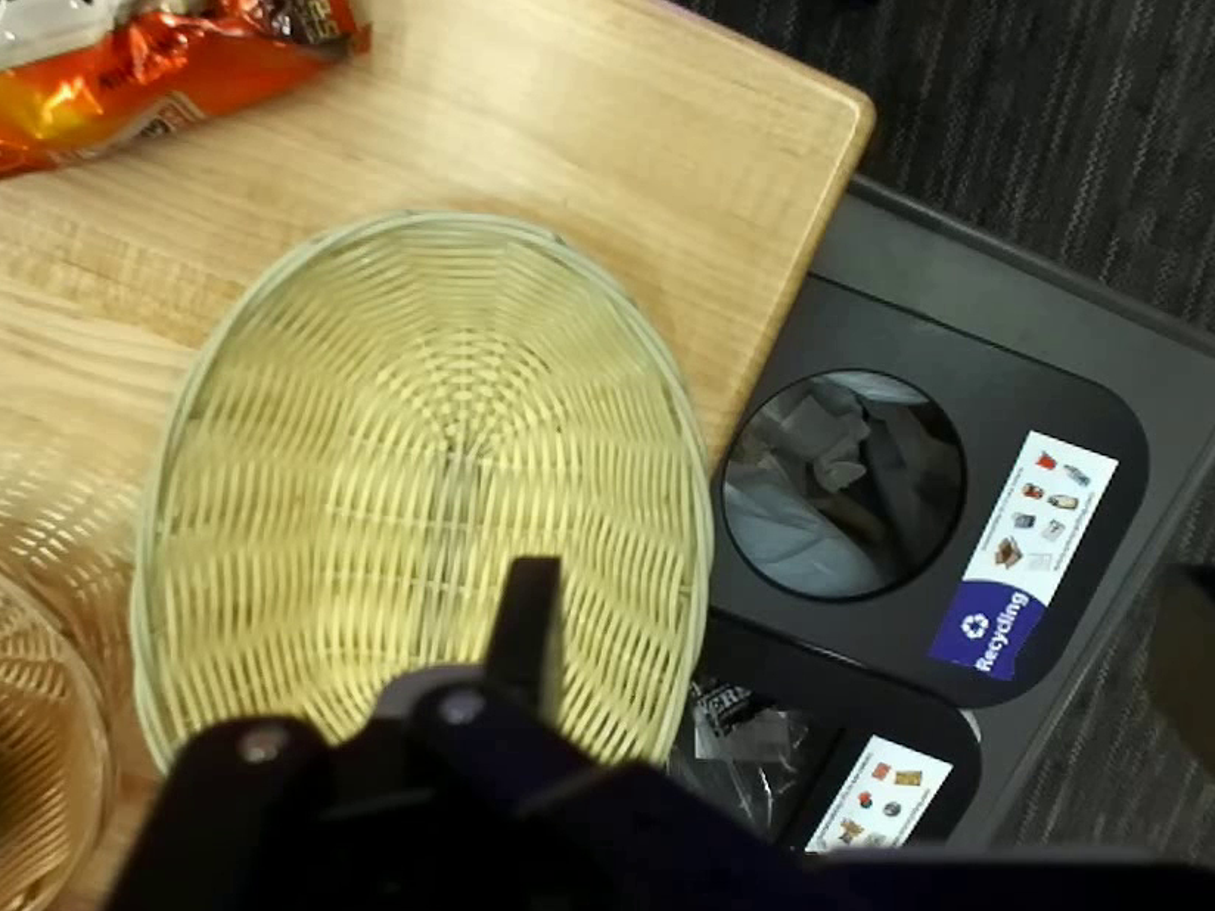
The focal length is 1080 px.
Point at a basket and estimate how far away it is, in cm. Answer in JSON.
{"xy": [434, 426], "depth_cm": 35.2}
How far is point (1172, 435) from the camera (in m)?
1.36
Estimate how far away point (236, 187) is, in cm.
33.6
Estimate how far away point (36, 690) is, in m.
0.38
